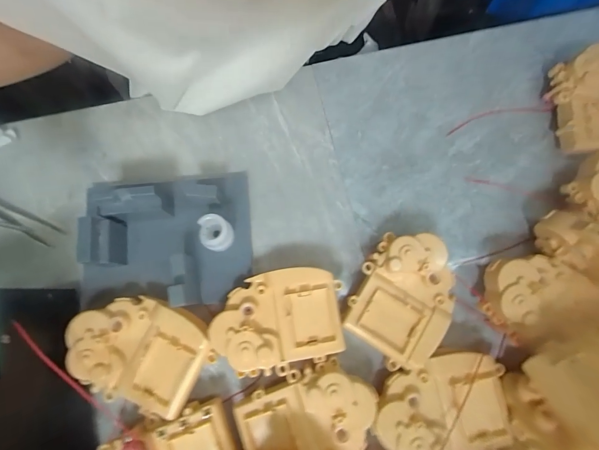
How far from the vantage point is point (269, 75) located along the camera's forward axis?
274 mm

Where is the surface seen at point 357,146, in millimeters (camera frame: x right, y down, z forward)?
(54, -74, 299)

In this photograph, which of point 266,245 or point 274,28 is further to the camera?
point 266,245

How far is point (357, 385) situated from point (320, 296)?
6.7cm

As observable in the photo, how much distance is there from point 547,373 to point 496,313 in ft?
0.155

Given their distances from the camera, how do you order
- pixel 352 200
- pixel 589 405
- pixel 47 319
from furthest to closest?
pixel 352 200, pixel 47 319, pixel 589 405

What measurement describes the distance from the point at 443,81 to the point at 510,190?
12.7 centimetres

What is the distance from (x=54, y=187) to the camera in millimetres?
285

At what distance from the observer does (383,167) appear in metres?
0.294

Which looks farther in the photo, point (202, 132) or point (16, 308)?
point (202, 132)

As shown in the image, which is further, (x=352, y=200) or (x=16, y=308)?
(x=352, y=200)

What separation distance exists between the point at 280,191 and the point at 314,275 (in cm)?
8.8

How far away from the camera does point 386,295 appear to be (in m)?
0.242

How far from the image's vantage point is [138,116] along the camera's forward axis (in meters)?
0.299

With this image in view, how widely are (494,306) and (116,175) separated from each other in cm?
33.6

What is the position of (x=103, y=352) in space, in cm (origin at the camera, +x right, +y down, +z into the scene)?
(-14.0, 9.1, 22.6)

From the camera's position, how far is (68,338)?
22.9 cm

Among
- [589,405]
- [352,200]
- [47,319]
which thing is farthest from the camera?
[352,200]

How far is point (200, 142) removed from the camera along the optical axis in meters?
0.298

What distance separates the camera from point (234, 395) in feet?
0.837

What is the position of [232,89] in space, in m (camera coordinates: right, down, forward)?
(-0.059, -0.120, 0.281)

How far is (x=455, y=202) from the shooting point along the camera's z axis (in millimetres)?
292

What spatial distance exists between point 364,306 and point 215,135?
0.203m
